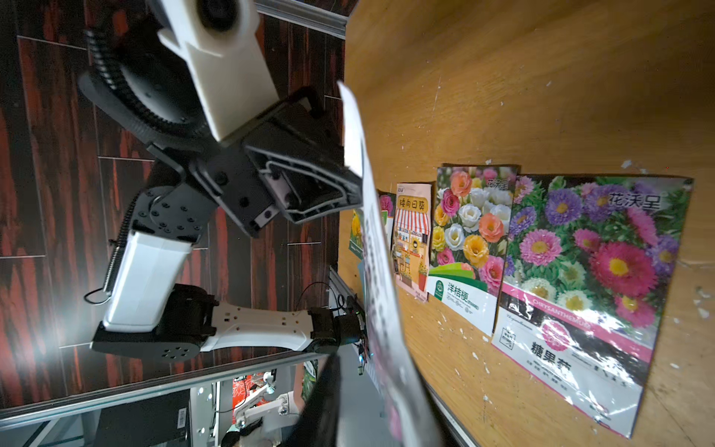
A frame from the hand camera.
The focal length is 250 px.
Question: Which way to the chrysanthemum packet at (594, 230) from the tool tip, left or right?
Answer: right

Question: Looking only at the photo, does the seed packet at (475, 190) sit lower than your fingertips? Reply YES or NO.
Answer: NO

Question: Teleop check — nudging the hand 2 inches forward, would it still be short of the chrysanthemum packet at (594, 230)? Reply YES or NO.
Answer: YES

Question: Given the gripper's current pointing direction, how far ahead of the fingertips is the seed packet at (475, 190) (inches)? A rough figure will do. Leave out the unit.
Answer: 9

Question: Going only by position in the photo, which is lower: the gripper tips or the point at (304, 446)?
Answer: the point at (304, 446)

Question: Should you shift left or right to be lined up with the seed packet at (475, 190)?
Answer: right

